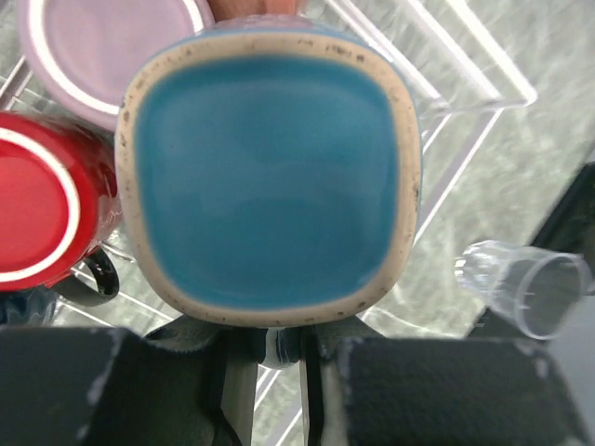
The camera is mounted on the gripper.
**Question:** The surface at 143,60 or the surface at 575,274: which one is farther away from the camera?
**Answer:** surface at 575,274

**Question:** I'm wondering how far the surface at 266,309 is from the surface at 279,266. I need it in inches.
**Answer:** 0.3

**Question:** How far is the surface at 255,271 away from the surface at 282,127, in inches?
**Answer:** 1.0

